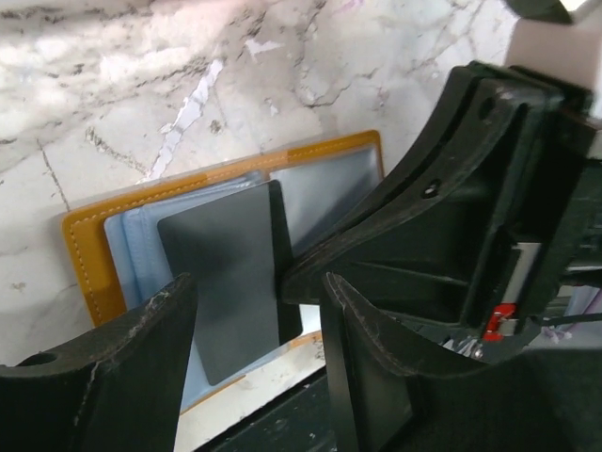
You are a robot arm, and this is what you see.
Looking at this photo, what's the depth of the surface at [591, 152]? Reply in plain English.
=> The surface at [591, 152] lies at roughly 12.4 centimetres from the camera.
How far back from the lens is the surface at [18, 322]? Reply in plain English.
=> In this image, the depth of the surface at [18, 322] is roughly 13.5 centimetres.
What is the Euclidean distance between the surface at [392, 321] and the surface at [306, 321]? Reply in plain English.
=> The straight-line distance between the surface at [392, 321] and the surface at [306, 321] is 12.3 centimetres.
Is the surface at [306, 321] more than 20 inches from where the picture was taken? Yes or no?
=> no
